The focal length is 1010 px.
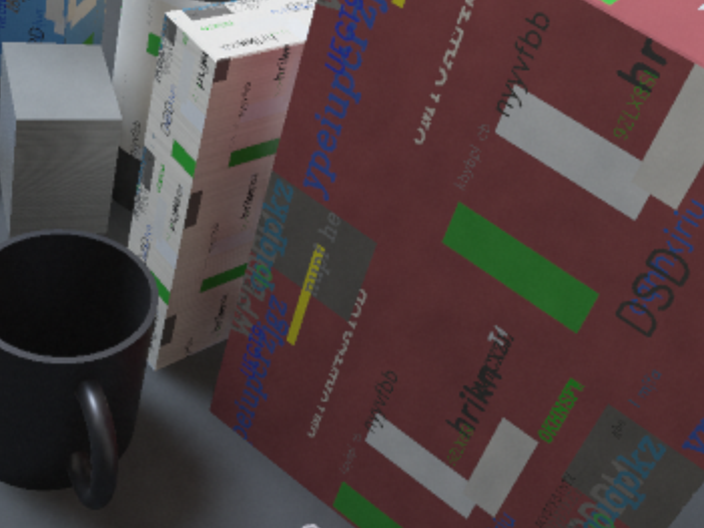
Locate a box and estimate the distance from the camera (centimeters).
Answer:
(542, 241), 34.8 centimeters

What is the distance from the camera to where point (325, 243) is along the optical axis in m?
0.412

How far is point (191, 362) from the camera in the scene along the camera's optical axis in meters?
0.536

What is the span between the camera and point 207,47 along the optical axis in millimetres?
405

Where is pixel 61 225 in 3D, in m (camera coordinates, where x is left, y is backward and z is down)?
(0.161, -0.572, -0.022)

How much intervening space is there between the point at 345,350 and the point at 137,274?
0.101 meters

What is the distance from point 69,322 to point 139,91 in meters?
0.134

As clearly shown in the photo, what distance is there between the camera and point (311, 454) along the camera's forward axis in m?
0.482

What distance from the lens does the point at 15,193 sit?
54.6cm

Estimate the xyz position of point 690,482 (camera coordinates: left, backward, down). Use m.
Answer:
(-0.120, -0.357, 0.078)

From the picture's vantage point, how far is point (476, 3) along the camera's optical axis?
32.0cm

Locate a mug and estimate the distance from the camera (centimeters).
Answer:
(43, 394), 42.0 centimeters

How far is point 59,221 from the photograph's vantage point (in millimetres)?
570

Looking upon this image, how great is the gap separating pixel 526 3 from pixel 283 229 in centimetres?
15.6

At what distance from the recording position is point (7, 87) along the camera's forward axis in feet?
1.782

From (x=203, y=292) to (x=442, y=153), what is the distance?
0.624 ft

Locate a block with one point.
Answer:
(57, 137)
